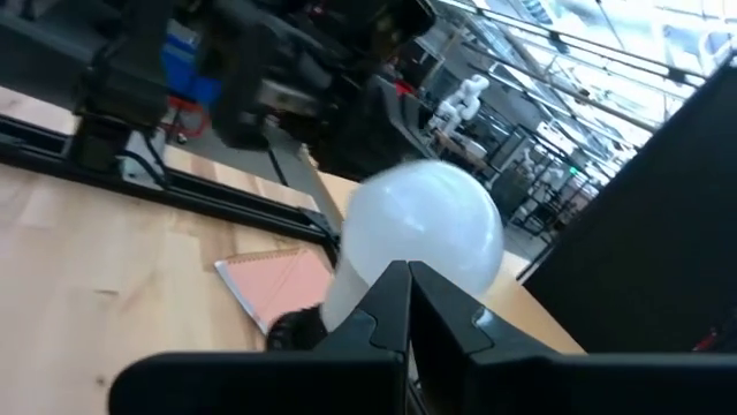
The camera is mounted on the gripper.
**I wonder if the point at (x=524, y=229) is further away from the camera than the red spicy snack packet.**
not found

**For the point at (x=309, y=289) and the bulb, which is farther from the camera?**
the point at (x=309, y=289)

